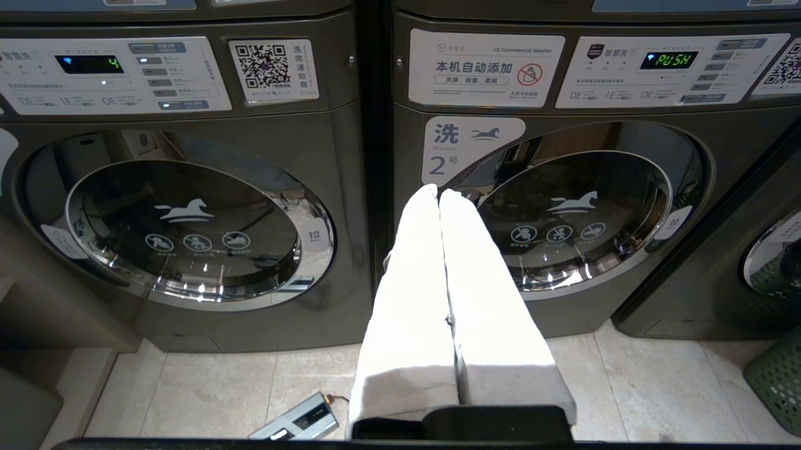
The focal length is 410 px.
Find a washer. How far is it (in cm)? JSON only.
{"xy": [591, 111], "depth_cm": 59.3}
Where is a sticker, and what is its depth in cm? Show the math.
Location: (474, 69)
Edge pixels: (409, 66), (553, 73)
Apparent size = √((553 - 409)² + (73 - 66)²) = 144 px
Physical size ≈ 19.0 cm
Depth = focal length × physical size / apparent size = 410 × 19.0 / 144 = 54.1 cm
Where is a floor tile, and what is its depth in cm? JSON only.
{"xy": [674, 408], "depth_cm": 117.3}
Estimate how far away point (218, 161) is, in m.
0.647
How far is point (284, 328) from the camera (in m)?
1.122
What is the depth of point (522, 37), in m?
0.502
